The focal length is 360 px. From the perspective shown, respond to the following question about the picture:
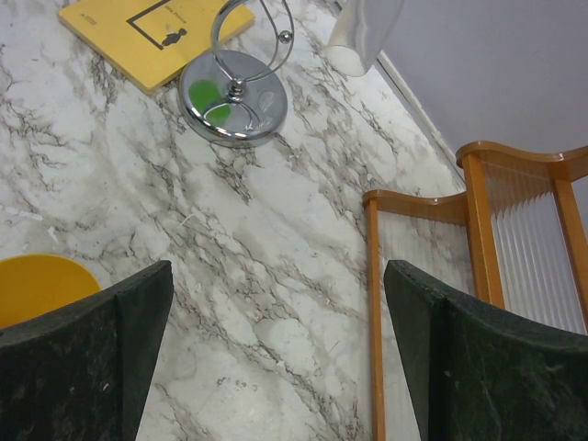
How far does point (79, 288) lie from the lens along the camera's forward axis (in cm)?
23.1

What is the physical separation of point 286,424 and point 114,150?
35.9cm

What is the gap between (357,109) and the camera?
1.845ft

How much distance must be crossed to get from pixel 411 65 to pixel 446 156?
0.165 meters

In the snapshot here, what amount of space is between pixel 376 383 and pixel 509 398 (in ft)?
1.206

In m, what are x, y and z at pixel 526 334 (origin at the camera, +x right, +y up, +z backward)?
(0.046, -0.022, -0.071)

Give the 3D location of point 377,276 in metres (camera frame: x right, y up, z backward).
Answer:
(0.099, -0.066, -0.442)

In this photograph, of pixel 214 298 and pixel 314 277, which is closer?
pixel 214 298

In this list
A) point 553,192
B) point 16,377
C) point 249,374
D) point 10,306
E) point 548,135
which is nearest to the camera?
point 16,377

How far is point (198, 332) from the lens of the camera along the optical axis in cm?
37.9

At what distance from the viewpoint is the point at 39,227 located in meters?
0.365

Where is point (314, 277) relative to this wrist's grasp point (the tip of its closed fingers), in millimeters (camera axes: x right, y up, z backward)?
(30, -48, -292)

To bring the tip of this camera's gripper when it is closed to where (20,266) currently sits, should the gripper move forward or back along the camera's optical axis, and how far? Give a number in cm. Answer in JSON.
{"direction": "forward", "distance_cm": 6.1}

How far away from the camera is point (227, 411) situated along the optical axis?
1.187 ft

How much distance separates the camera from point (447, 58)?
55.2cm

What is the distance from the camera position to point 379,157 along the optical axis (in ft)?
1.778

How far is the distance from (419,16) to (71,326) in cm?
63.7

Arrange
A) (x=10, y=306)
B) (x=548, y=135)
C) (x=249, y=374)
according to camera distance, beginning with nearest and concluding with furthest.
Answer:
(x=10, y=306) < (x=249, y=374) < (x=548, y=135)

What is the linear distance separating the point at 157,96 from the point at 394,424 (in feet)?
1.604

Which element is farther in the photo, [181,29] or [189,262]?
[181,29]

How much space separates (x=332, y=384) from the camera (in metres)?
0.403

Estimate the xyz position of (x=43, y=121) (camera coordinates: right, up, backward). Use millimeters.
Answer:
(-285, 113, -403)

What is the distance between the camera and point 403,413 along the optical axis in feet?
1.369

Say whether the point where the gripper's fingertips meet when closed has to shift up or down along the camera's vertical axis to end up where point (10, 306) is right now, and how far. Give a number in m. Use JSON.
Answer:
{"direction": "down", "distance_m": 0.035}

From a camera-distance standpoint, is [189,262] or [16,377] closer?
[16,377]

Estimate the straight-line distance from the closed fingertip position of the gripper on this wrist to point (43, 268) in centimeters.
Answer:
16.3

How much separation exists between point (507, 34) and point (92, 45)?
53.7 centimetres
